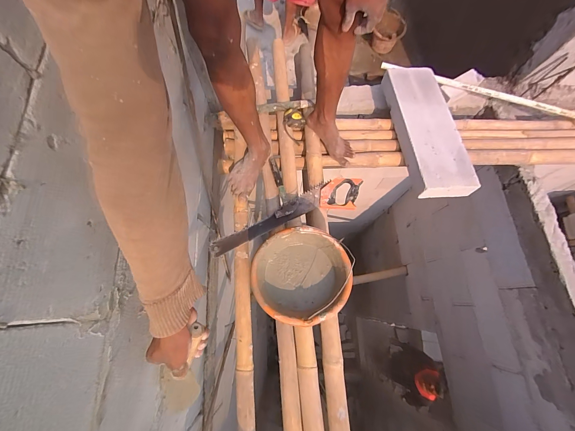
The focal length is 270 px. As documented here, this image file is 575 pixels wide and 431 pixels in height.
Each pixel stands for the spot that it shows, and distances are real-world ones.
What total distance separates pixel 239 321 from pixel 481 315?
1306 mm

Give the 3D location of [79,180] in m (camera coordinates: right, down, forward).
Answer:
(-0.283, -0.048, 0.363)

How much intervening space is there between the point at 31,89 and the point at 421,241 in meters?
2.064

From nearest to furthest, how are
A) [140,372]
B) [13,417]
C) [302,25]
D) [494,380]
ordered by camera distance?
[13,417] < [140,372] < [494,380] < [302,25]

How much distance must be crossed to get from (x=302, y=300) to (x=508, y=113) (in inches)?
50.74

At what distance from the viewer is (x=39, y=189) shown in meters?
0.304

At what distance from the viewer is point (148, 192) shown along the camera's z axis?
30.1cm

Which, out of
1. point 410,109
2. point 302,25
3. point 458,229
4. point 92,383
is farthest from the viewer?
point 302,25

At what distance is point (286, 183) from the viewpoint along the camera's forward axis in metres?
0.943

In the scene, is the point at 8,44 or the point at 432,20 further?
the point at 432,20

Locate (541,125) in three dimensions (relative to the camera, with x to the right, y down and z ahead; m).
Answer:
(1.092, -0.386, 1.144)

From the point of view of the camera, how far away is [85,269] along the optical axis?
1.224ft

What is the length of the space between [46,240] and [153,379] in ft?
1.268

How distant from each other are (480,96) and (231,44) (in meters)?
1.232

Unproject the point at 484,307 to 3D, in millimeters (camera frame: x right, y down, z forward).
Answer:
(1010, 470, 1366)

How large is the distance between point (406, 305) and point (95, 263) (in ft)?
8.160

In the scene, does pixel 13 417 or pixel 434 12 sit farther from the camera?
pixel 434 12

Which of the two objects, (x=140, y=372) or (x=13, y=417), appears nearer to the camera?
(x=13, y=417)

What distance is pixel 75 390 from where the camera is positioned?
349mm

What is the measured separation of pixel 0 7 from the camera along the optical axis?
0.882 ft

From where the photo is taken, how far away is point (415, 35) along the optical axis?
5.707 feet

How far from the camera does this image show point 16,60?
28.3 cm

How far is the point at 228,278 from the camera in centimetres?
134.3
